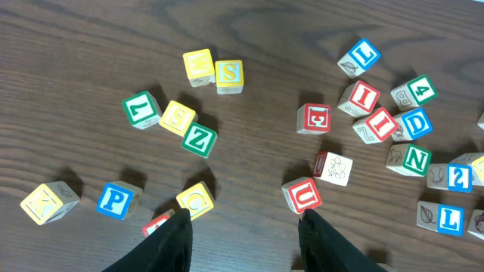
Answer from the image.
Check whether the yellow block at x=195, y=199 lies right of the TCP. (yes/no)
No.
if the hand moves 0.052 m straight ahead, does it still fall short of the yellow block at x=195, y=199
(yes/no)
Yes.
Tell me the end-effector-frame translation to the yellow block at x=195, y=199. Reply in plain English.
Measured from the fingertips in the gripper's frame, the yellow block at x=195, y=199 lies 0.05 m to the left, 0.10 m down and 0.13 m forward.
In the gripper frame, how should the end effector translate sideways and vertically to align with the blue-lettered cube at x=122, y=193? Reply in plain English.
Move the gripper 0.12 m to the left and 0.09 m down.
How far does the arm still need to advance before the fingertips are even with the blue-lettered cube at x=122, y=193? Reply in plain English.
Roughly 0.13 m ahead of the tips.
